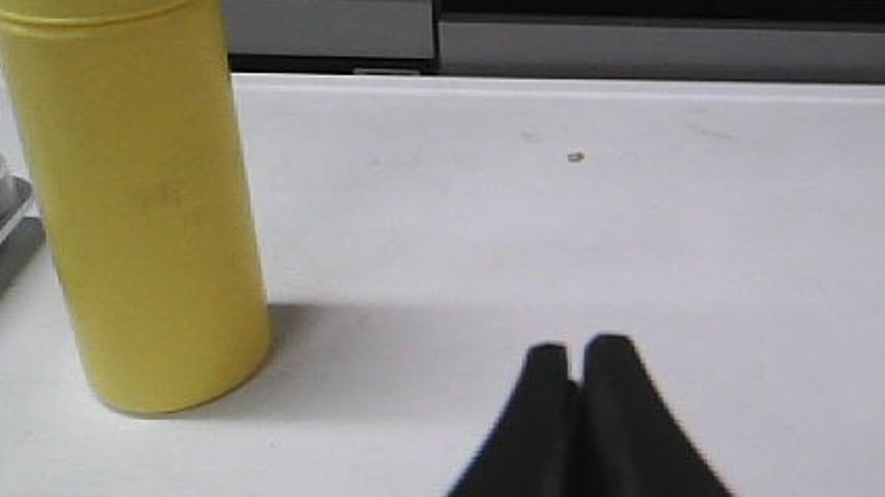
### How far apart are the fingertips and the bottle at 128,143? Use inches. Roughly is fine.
9 in.

